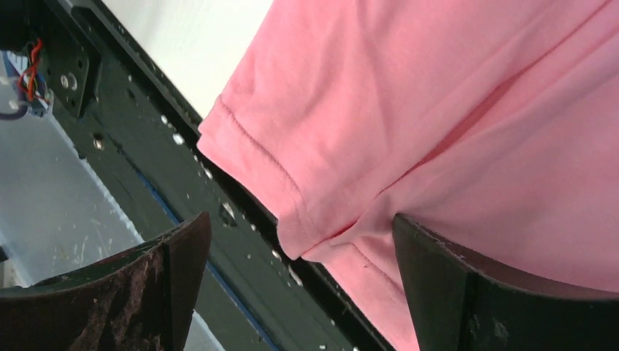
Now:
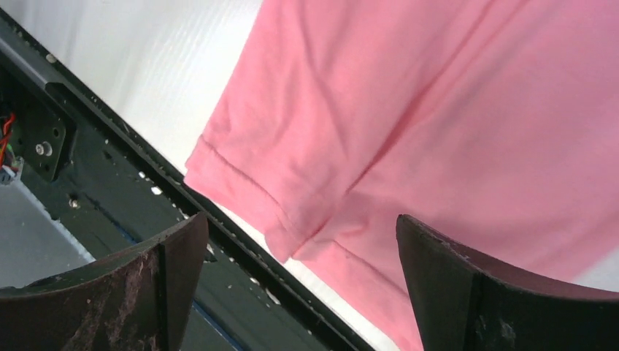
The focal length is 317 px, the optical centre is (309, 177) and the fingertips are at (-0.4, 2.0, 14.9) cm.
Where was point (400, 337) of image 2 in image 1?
out of view
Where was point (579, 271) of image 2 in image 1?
out of view
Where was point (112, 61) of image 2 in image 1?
out of view
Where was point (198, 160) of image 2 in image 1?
[213, 124]
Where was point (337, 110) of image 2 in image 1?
[387, 86]
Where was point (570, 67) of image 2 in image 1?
out of view
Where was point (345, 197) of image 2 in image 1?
[378, 196]
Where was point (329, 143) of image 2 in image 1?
[369, 127]
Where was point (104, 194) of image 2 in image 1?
[127, 137]
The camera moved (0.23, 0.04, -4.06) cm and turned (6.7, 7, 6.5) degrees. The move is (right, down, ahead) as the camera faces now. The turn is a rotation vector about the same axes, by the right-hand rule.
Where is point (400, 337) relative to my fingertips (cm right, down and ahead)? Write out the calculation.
Match in image 1: out of view, so can't triangulate
Estimated depth: about 20.0 cm
Right of the camera = (x - centre x) * depth / focal length = (400 - 309) * 20.0 / 317 = 5.7 cm
Down from the camera = (y - centre y) * depth / focal length = (337 - 177) * 20.0 / 317 = 10.1 cm
From the fingertips = (right, down, depth) - fingertips = (5.7, 10.1, 20.0) - (-0.4, 2.0, 14.9) = (6.1, 8.1, 5.1) cm
Between the fingers? no
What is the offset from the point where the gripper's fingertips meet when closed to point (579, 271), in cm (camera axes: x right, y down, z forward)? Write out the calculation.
Match in image 1: out of view, so can't triangulate
Estimated depth: about 15.3 cm
Right of the camera: about 13.3 cm
Down from the camera: about 4.6 cm
From the fingertips = (right, down, depth) - fingertips = (13.3, 4.6, 15.3) - (-0.4, 2.0, 14.9) = (13.7, 2.6, 0.4) cm
Between the fingers? no
